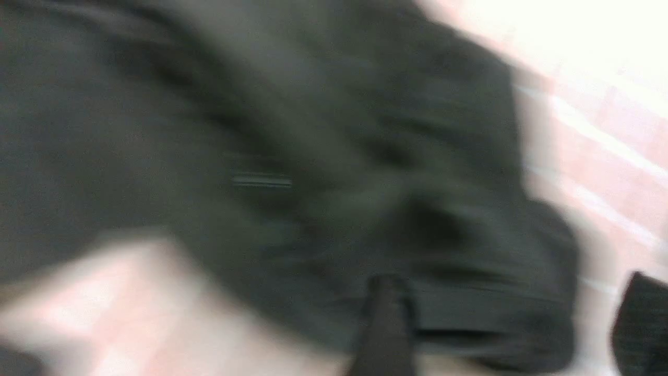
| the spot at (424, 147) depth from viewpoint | 12.3 in. |
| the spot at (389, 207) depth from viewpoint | 11.8 in. |
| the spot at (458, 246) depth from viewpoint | 11.6 in. |
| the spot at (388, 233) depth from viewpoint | 11.7 in. |
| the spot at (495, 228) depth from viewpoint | 11.8 in. |
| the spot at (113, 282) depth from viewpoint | 11.5 in. |
